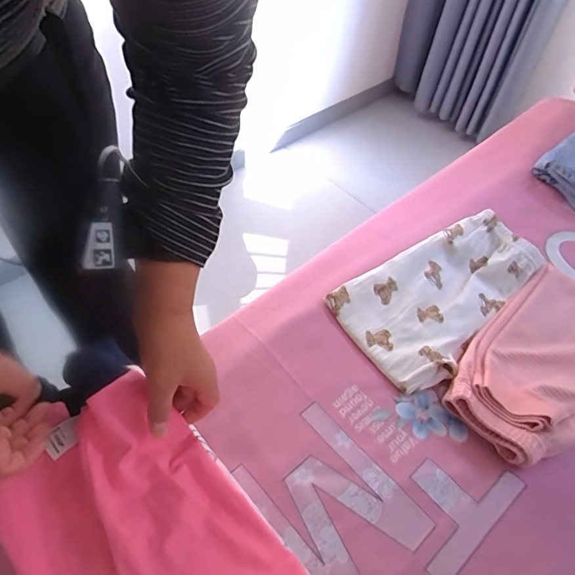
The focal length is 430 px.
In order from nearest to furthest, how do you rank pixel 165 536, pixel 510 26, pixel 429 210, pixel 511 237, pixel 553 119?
pixel 165 536 < pixel 511 237 < pixel 429 210 < pixel 553 119 < pixel 510 26

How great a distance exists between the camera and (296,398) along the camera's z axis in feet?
1.49

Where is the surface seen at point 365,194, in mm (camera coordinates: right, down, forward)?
(250, -296, 1369)

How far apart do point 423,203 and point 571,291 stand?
221mm

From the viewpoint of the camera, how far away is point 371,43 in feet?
4.58

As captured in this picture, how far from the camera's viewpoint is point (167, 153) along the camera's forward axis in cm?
31.1

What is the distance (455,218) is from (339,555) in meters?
0.45

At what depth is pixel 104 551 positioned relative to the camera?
342mm

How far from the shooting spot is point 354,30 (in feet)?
4.52

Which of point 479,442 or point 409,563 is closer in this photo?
point 409,563

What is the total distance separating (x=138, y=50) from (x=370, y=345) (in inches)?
14.08

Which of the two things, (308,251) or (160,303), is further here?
(308,251)

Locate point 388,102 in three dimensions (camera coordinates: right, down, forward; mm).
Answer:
(362, -663, 1544)

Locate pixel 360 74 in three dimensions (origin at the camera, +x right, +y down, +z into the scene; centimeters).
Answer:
(24.2, -70.9, 143.3)

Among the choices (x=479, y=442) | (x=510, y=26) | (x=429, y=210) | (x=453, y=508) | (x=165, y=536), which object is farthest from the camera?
(x=510, y=26)

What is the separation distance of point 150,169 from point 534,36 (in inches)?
51.65

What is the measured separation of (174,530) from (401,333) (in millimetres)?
303

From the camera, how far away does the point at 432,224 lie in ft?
1.96

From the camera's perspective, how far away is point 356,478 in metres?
0.41

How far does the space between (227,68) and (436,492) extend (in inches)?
15.79

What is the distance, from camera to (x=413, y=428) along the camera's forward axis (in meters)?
0.44

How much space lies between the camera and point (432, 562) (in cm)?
37.1

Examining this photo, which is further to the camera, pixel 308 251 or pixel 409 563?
pixel 308 251
